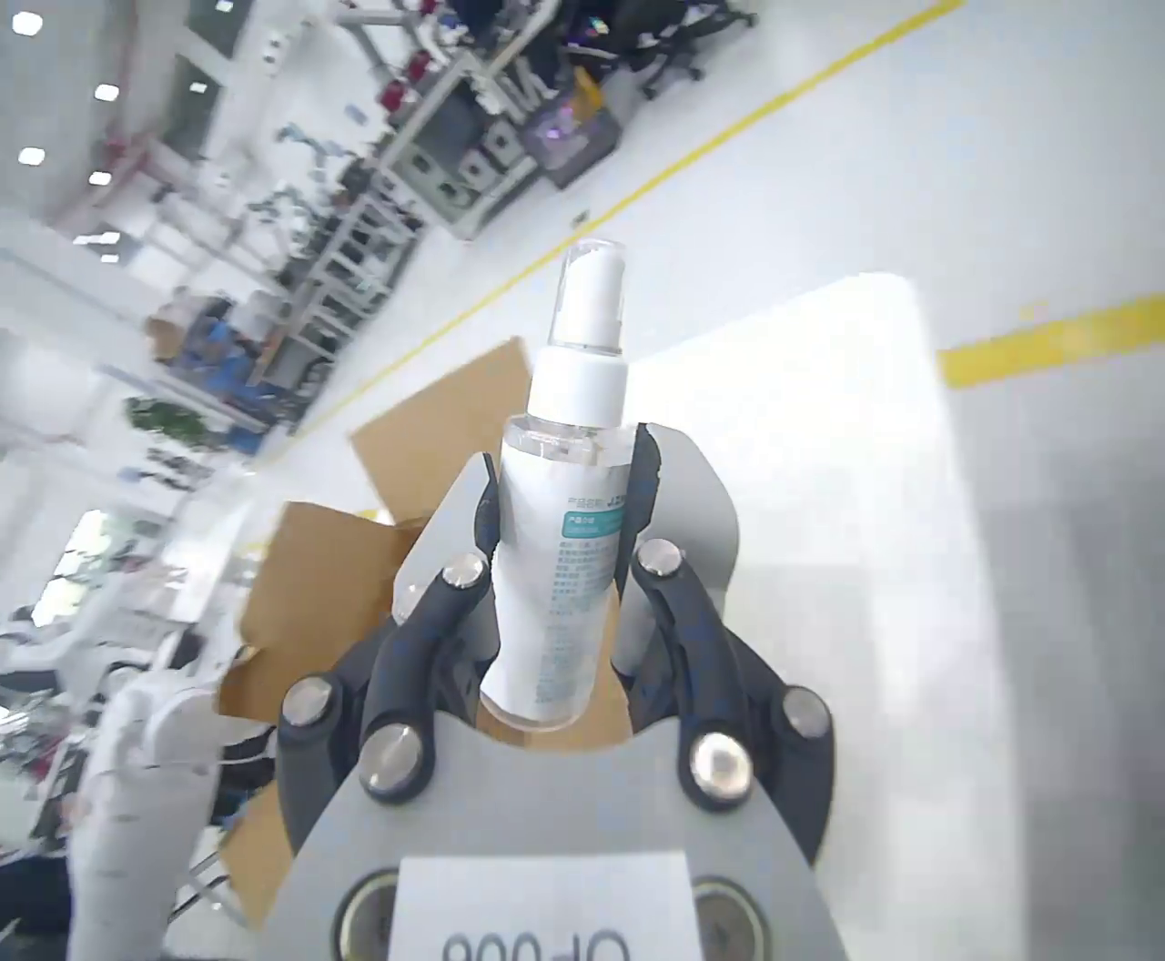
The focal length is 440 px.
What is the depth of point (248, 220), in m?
4.890
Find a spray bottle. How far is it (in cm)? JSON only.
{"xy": [564, 471], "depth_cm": 10.8}
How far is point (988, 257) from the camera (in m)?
0.876
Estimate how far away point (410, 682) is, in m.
0.068
